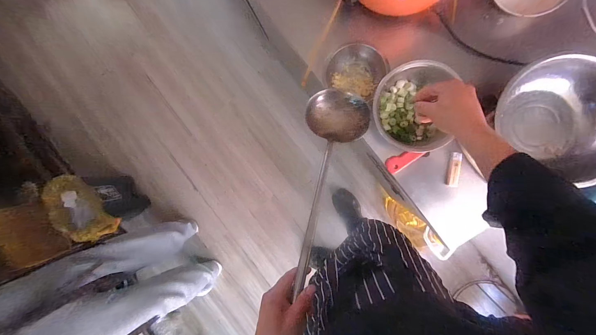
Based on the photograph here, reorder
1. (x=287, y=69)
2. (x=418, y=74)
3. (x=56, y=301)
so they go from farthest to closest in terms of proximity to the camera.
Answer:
(x=287, y=69), (x=56, y=301), (x=418, y=74)

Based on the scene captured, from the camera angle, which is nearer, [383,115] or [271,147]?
[383,115]

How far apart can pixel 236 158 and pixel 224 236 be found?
0.487m

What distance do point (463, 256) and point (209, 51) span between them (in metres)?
1.954

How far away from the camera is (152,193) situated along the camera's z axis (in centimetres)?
167.1

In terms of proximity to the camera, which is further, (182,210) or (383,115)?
(182,210)

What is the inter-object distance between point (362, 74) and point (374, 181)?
890 millimetres

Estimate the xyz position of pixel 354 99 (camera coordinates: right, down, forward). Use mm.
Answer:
(118, -140, 528)

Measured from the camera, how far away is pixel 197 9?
158.0 centimetres

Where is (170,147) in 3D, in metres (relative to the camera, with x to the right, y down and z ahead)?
(-0.788, -0.122, 1.561)

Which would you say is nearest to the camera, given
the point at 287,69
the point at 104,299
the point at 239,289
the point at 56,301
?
the point at 56,301

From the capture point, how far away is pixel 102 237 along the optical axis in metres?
1.349

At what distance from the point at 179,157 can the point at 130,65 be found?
653 millimetres

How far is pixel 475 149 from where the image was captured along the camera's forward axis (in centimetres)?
41.4

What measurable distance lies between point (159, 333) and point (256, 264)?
0.604m

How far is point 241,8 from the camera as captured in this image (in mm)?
1284

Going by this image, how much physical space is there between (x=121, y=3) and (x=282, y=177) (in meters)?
1.515

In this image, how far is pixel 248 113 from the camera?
1.518 m

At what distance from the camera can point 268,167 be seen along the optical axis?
1.485 metres

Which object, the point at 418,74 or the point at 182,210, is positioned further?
the point at 182,210

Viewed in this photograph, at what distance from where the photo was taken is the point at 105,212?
136.7cm

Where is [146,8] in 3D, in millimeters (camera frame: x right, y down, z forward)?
(-930, -976, 1554)

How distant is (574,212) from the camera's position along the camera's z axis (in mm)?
324
